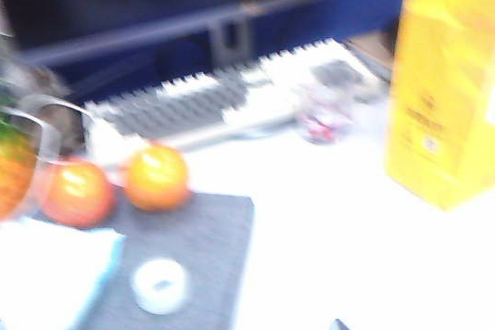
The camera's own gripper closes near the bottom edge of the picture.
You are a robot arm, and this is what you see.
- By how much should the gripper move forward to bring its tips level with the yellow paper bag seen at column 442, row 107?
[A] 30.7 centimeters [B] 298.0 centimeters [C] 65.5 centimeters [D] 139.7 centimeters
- A
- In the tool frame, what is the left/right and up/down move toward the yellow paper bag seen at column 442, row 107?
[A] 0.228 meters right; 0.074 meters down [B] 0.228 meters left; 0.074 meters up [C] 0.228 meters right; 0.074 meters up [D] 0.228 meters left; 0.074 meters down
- A
